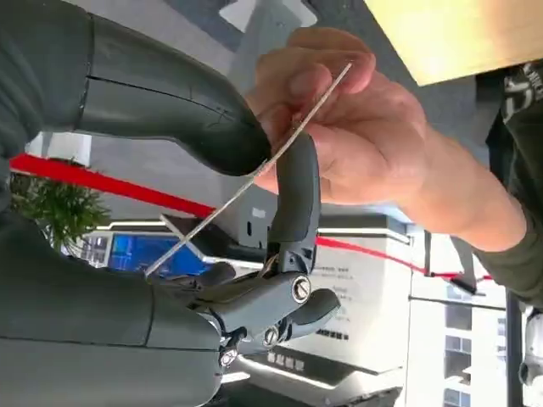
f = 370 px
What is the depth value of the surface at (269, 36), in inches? 54 inches
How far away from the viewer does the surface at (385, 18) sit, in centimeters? 45 centimeters
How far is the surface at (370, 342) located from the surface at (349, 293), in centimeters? 63 centimeters
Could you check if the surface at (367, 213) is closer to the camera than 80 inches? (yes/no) no
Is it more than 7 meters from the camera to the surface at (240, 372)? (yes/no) no
